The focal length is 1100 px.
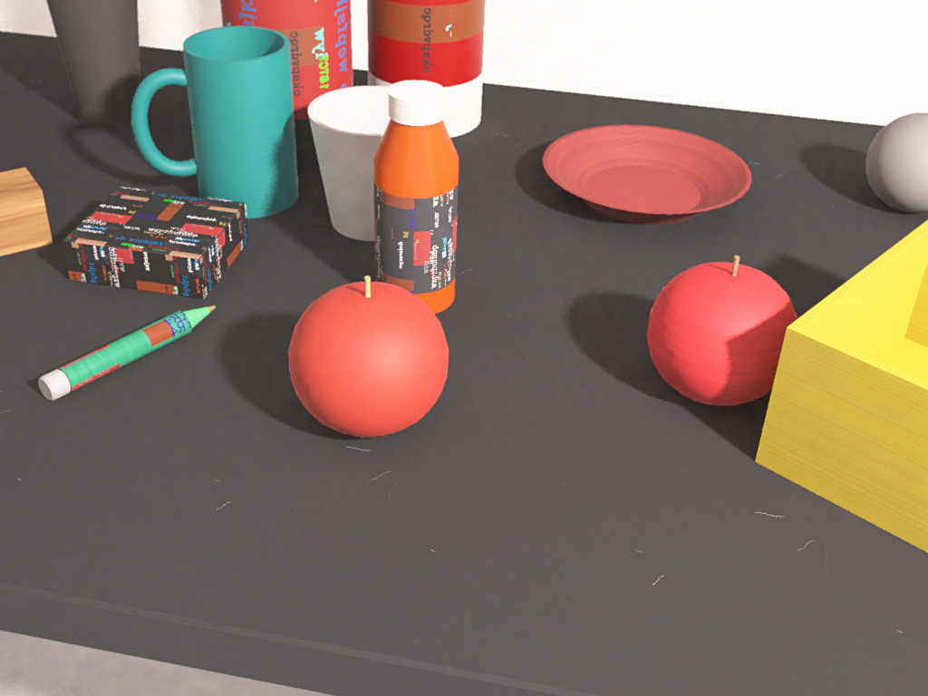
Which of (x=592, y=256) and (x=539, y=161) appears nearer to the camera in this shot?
(x=592, y=256)

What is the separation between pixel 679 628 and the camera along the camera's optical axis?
444mm

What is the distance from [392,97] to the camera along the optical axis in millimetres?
570

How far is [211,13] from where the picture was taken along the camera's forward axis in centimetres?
113.6

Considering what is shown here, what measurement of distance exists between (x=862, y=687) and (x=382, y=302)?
0.845ft

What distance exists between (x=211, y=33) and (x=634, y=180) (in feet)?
0.991

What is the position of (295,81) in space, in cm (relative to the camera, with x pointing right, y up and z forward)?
(-11.3, 17.9, 74.0)

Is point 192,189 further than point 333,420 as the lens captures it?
Yes

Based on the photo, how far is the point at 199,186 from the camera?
72.6cm

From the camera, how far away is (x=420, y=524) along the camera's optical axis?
0.489 metres

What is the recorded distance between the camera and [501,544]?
0.480 meters

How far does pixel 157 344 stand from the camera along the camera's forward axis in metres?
0.587

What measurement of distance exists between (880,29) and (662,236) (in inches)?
17.49

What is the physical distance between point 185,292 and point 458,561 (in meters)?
0.260

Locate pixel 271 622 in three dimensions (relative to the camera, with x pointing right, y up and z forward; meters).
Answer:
(-0.077, -0.109, 0.440)

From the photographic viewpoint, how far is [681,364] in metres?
0.539

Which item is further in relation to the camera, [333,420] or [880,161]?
[880,161]

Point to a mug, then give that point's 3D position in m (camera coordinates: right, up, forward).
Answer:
[232, 117], at (-0.143, 0.142, 0.681)

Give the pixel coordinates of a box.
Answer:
(157,242)
